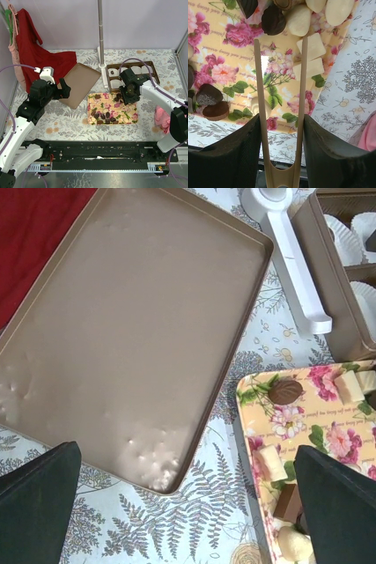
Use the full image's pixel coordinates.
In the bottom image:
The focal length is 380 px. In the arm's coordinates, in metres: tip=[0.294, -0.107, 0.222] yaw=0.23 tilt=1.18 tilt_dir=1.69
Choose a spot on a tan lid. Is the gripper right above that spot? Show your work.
Tan lid: pixel (128, 320)
Where the gripper would land: (128, 488)
Offset right in the picture ≈ -0.008 m
Offset up in the picture ≈ 0.166 m
Picture right, in the arm's axes = (cos(yaw), sin(yaw)) = (cos(0.23), sin(0.23)) = (0.974, 0.228)
Picture up, in the arm's axes = (-sin(yaw), cos(yaw)) = (-0.228, 0.974)
Move = offset right × picture right + offset up × picture up = -0.008 × (0.974, 0.228) + 0.166 × (-0.228, 0.974) = (-0.046, 0.160) m
Target = tip + move = (0.294, -0.107) + (-0.046, 0.160) = (0.248, 0.053) m
Length of the move = √((-0.046)² + 0.160²) = 0.166 m
Lined up (within 0.02 m)? 0.166 ≥ 0.02, so no
